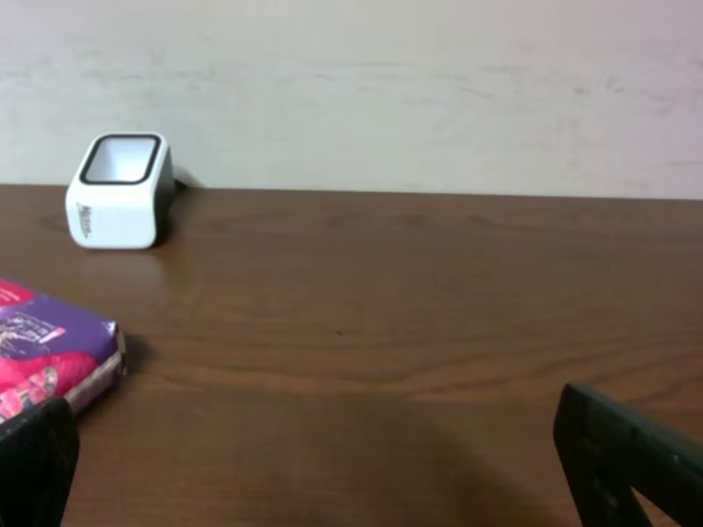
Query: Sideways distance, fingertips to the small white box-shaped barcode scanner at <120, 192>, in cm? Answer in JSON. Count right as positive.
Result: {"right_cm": -18.3}
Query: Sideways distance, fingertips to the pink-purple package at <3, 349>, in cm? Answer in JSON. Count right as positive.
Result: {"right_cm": -17.2}
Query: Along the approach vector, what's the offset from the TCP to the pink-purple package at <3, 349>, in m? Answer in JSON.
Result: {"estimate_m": 0.149}
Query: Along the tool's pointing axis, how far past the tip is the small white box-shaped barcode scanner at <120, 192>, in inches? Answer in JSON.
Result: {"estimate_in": 14.7}
